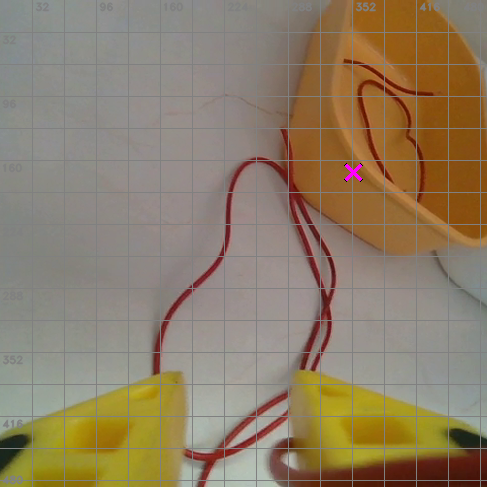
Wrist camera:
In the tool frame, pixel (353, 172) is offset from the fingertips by 2.7 inches to the right, 0.3 inches up and 6.2 inches forward.
